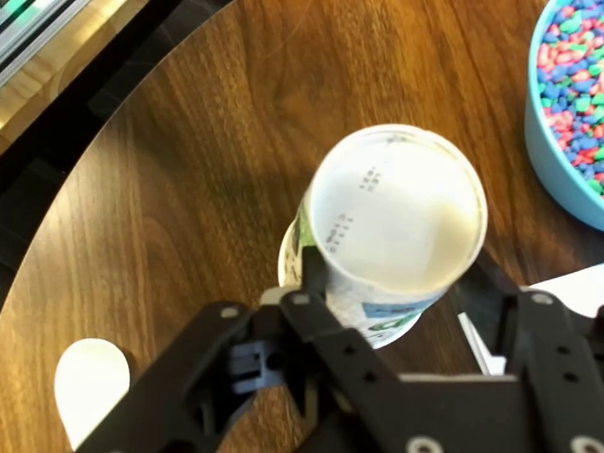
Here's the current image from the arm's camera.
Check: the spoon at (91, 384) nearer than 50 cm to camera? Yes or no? yes
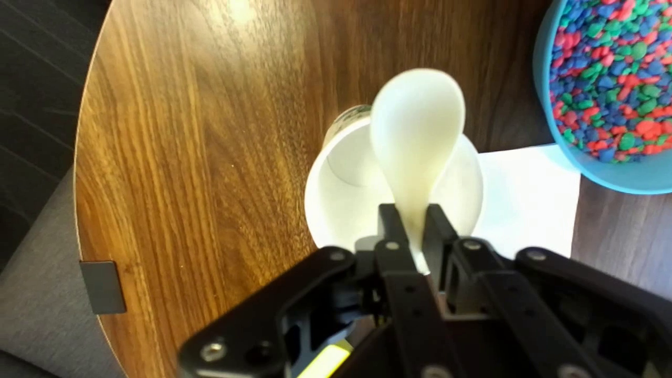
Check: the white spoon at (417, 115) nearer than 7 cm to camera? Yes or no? no
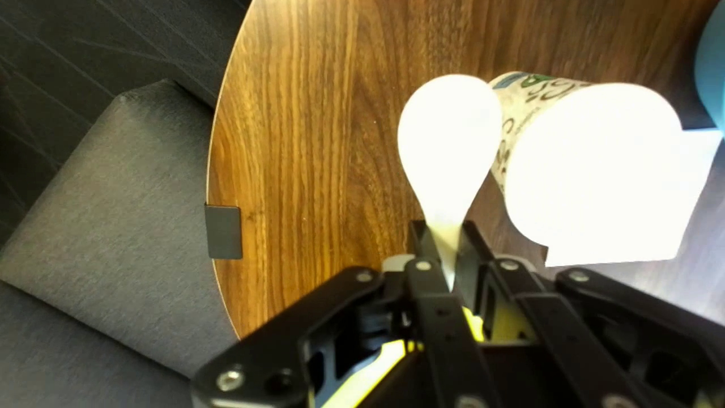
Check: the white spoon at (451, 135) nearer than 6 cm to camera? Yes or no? no
